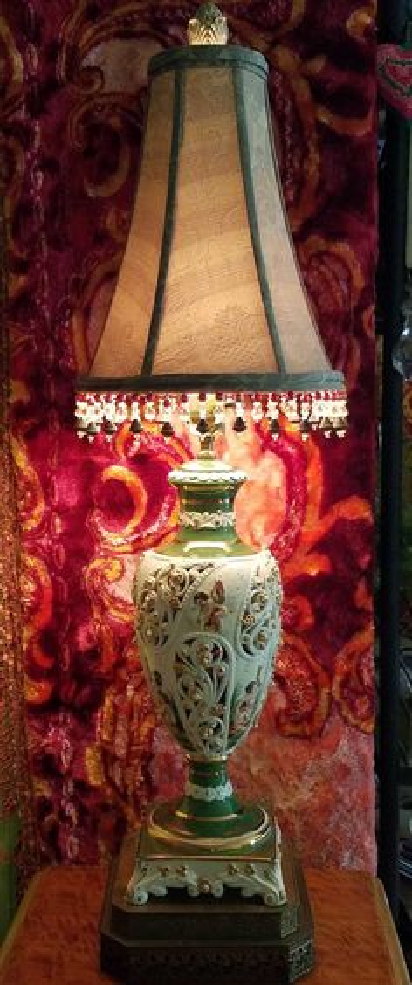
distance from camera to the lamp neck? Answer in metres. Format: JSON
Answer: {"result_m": 1.53}
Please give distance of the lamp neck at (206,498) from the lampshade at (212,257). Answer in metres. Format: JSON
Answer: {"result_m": 0.25}
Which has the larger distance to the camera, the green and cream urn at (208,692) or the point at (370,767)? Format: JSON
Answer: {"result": "point at (370,767)"}
